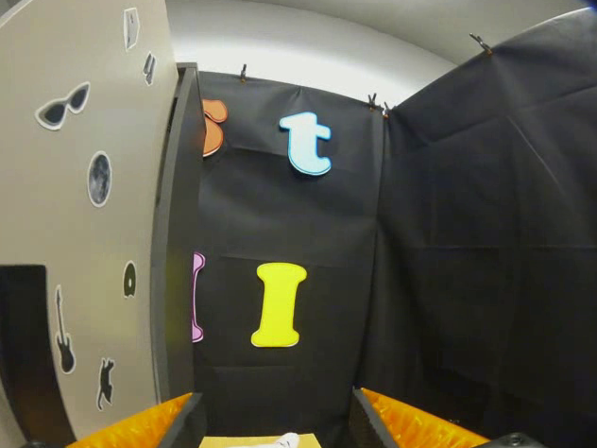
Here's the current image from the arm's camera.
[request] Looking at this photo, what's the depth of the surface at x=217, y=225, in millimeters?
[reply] 891 mm
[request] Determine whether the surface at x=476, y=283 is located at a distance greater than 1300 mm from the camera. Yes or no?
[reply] no
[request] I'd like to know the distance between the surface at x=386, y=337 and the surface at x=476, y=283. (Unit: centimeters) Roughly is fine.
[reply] 44 cm
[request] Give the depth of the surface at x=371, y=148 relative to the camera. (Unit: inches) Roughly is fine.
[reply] 45 in
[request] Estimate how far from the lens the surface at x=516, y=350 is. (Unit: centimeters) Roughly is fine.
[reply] 50 cm
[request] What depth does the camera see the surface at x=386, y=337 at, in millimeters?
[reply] 969 mm
